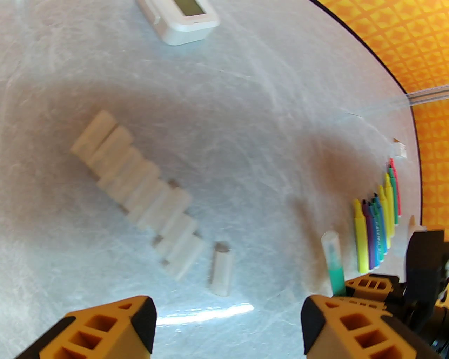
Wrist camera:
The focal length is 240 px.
Still short of the green plastic felt-tip pen @ x=329, y=239 after the jaws advance 4 cm straight ahead?
Yes.
Measure the gap from the fingertips to the teal-green pen @ x=390, y=170.
Approximately 43.1 cm.
If the gripper were to line up with the green plastic felt-tip pen @ x=329, y=239, would it shift left or right?
Right.
